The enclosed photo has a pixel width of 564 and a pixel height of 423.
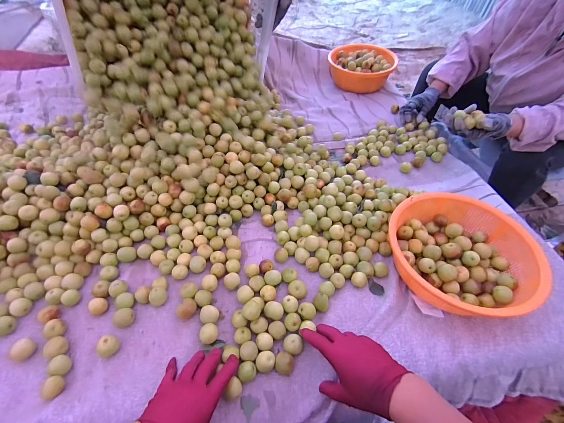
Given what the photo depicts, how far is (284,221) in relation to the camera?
626mm

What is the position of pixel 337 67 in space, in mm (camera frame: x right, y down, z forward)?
(220, -572, 1090)

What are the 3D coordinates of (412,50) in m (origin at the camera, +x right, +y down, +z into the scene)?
(1.086, -1.343, 2.292)

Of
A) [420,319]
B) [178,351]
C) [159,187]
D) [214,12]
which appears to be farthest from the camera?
[214,12]

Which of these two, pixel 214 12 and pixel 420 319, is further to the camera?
pixel 214 12

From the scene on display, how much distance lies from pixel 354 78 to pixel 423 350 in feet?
3.141

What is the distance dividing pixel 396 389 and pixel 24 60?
1.607m

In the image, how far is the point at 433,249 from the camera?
54.4 centimetres

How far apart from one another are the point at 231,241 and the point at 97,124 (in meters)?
0.637

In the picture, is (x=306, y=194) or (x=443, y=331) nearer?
(x=443, y=331)

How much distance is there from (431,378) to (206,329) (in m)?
0.367

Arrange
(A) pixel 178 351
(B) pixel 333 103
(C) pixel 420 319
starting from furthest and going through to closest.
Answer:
(B) pixel 333 103 > (C) pixel 420 319 > (A) pixel 178 351

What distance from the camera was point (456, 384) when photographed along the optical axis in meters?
0.452

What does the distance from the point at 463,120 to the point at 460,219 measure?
23.7 centimetres

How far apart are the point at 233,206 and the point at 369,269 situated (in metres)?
0.325

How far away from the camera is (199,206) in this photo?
2.101 ft

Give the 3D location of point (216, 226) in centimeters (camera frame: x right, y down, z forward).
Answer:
(-14.7, 3.5, 61.8)

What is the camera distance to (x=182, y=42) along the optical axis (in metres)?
0.689

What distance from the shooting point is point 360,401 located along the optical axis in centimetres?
34.0

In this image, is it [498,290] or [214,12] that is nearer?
[498,290]

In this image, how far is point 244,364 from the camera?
0.419 meters

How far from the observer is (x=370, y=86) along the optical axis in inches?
41.10

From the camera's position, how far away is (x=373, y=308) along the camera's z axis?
505mm
